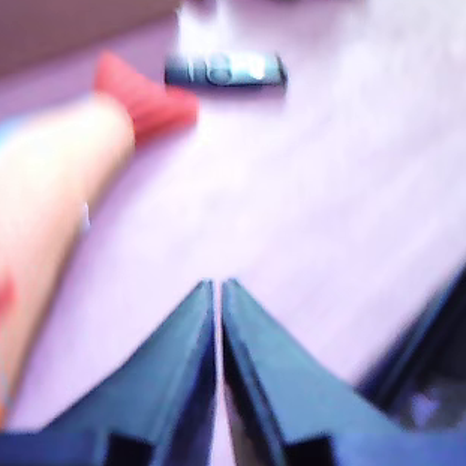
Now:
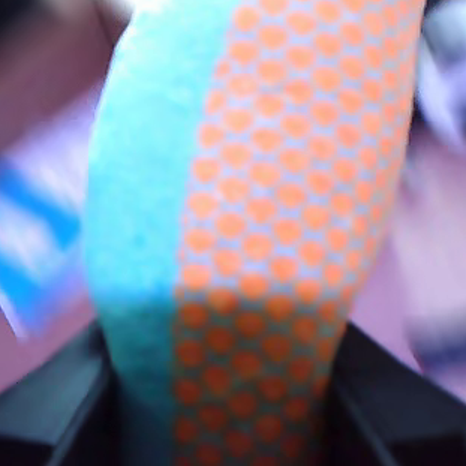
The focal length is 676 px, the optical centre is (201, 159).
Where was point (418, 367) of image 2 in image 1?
[164, 81]
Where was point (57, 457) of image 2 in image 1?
on the gripper
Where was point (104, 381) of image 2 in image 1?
on the gripper
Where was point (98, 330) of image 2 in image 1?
on the gripper
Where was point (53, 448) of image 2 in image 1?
on the gripper
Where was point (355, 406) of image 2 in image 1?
on the gripper
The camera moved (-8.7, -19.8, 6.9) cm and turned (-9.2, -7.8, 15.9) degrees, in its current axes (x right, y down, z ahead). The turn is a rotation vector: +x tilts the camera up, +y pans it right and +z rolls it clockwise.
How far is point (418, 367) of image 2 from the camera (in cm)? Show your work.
Same point in image 1: (164, 81)
Lens distortion: small
Corrected for the turn = (164, 81) rotated by (9.2, 7.8, -15.9) degrees = (220, -30)
Parallax in y = -30 − 367 = -397 px
Pixels from centre = -30 − 159 = -189 px
Depth = (focal length × move down − pixels from centre × move ahead) / parallax = (676 × (-19.8) − (-189) × 6.9) / (-397) = (-13384.8 − (-1304.1)) / (-397) = -12080.7 / (-397) = 30.4 cm
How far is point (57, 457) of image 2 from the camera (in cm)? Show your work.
Same point in image 1: it moves with the camera, so can't triangulate
Estimated depth ≈ 7.5 cm
